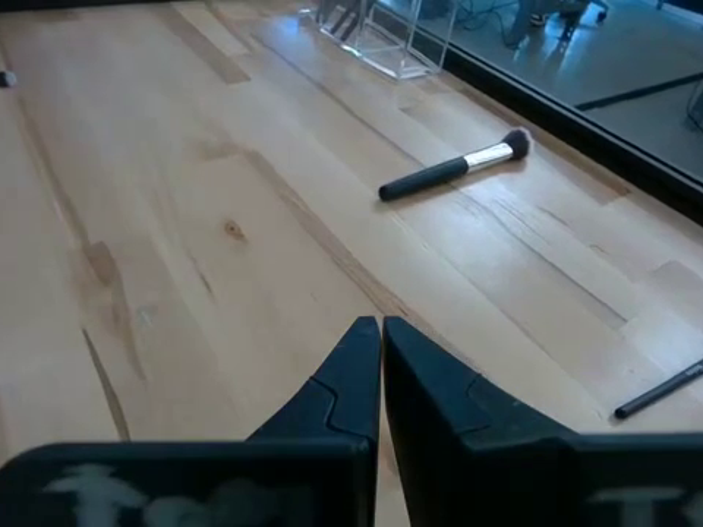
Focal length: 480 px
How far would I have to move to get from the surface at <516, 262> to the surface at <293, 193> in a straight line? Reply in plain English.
My estimate is 13.5 cm.

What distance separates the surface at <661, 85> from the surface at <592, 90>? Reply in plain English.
Approximately 54.6 cm.

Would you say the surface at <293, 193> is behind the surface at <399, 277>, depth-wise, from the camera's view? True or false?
True.

